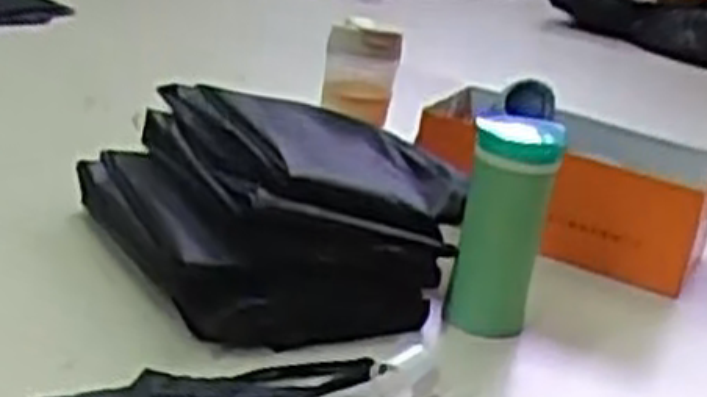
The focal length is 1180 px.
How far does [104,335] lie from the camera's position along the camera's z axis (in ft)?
3.065

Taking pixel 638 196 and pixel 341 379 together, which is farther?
pixel 638 196

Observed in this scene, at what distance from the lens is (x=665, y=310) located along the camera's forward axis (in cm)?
123.3

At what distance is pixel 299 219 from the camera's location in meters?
0.984

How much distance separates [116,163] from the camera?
3.690 ft

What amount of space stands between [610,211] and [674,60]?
156.3 cm

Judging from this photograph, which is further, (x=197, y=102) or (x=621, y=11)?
(x=621, y=11)

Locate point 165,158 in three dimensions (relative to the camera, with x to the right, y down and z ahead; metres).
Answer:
(-0.174, -0.037, 1.086)

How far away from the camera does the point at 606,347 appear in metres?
1.161

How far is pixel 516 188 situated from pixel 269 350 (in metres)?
0.329

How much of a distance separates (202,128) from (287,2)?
1651mm

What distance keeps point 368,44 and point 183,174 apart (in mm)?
374

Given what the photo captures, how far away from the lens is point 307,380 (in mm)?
934

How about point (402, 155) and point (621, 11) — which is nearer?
point (402, 155)

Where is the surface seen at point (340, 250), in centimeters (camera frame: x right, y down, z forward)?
(-1.1, 4.5, 100.7)

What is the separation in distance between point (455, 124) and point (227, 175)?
1.229 ft

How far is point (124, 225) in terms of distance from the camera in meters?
1.036

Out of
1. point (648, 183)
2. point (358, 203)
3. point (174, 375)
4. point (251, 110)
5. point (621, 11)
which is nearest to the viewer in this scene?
point (174, 375)

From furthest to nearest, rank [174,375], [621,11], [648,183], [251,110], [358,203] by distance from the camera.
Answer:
[621,11], [648,183], [251,110], [358,203], [174,375]

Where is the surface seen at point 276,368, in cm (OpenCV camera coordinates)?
(-6.2, 13.5, 93.6)

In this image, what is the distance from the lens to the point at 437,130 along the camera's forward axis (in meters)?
1.291

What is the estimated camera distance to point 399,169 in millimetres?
1115

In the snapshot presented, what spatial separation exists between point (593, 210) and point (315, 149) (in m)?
0.396
